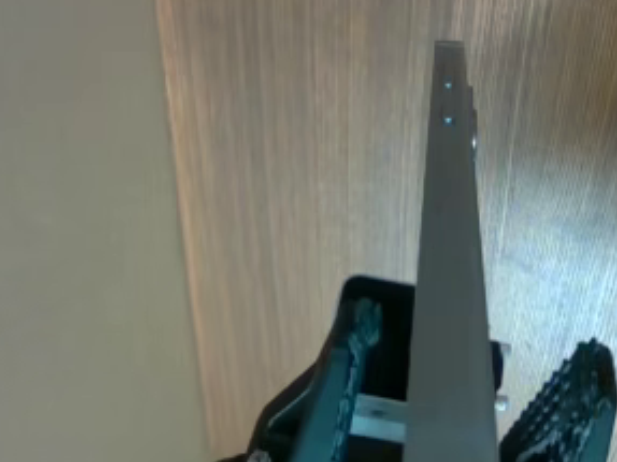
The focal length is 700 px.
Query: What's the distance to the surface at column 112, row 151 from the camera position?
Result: 0.539 m
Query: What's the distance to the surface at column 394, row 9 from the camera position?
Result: 0.383 m
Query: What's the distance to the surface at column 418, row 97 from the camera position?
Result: 0.395 m
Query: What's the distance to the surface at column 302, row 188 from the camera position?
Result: 0.494 m
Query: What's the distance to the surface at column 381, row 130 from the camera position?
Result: 0.424 m
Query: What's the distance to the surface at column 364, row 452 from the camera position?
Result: 0.187 m
